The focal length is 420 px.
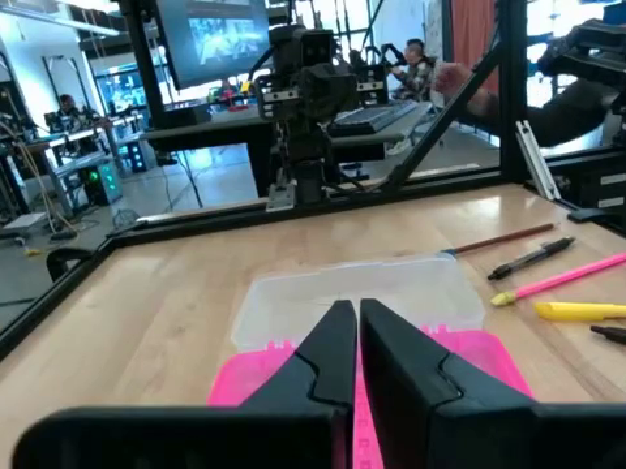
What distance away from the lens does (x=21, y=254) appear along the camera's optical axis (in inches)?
145.83

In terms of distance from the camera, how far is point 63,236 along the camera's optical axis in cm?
379.9

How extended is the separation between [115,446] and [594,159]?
0.880 meters

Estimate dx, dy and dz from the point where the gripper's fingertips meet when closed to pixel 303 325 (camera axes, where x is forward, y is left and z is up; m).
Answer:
(0.331, 0.021, -0.074)

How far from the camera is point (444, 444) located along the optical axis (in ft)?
0.183

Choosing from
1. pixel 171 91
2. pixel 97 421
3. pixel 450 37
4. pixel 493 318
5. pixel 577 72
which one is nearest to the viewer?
pixel 97 421

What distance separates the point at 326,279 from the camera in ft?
1.651

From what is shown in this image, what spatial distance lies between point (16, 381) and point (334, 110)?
468 millimetres

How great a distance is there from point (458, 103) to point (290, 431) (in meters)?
0.763

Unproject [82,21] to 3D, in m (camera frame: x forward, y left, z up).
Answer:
(4.784, 2.616, 2.423)

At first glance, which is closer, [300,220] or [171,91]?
[300,220]

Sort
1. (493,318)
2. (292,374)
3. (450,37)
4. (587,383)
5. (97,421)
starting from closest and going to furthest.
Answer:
(97,421)
(292,374)
(587,383)
(493,318)
(450,37)

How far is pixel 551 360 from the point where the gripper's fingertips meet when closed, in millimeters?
299

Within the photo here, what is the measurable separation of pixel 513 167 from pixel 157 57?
100.1cm

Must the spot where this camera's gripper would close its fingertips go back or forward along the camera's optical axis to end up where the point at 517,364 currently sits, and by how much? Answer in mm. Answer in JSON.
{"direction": "forward", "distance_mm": 226}

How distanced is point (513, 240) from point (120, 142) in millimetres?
4972

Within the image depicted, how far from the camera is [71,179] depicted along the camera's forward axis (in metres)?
4.364

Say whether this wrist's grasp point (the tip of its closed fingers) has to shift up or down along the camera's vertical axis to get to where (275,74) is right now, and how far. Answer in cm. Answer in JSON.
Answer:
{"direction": "up", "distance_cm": 23.4}

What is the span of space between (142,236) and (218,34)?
834mm

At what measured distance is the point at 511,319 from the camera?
1.279 ft

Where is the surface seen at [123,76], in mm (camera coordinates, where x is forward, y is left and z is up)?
(4847, 2180, 1820)

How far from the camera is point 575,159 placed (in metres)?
0.750

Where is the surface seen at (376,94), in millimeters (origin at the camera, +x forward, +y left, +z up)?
(601, -90, 199)

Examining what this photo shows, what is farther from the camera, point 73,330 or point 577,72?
point 577,72

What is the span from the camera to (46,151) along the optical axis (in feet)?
13.574

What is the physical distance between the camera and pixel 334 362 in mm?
71

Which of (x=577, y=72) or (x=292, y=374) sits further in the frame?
(x=577, y=72)
